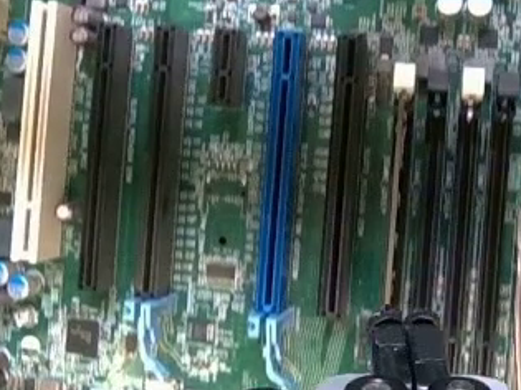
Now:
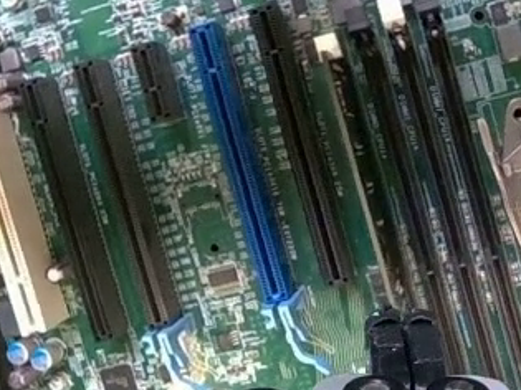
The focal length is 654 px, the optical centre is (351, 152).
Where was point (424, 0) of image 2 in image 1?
[506, 85]
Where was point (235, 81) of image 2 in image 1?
[301, 93]
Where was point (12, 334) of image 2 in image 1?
out of view
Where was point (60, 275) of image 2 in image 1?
[68, 214]
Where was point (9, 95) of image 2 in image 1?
[85, 29]
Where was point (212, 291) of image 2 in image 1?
[205, 281]
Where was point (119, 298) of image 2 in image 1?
[115, 256]
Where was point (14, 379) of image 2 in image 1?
out of view
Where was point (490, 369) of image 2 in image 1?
out of view
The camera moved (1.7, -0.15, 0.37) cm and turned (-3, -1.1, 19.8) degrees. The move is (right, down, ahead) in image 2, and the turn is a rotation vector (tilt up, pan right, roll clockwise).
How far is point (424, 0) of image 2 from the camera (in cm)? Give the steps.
Same point in image 1: (506, 85)
Lens distortion: small
Corrected for the turn = (506, 85) rotated by (3, 1.1, -19.8) degrees = (482, -1)
Disparity in x = 482 - 424 = 58 px
Pixels from centre = 482 - 351 = 131 px
Depth = (focal length * move right - pixels from centre * move ahead) / disparity = (654 * 1.7 - 131 * 0.37) / 58 = (1111.8 - 48.47) / 58 = 1063.33 / 58 = 18.3 cm
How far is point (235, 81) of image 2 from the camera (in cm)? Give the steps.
Same point in image 1: (301, 93)
Lens distortion: small
Corrected for the turn = (301, 93) rotated by (3, 1.1, -19.8) degrees = (290, 77)
Disparity in x = 290 - 235 = 55 px
Pixels from centre = 290 - 351 = -61 px
Depth = (focal length * move right - pixels from centre * move ahead) / disparity = (654 * 1.7 - (-61) * 0.37) / 55 = (1111.8 - (-22.57)) / 55 = 1134.37 / 55 = 20.6 cm
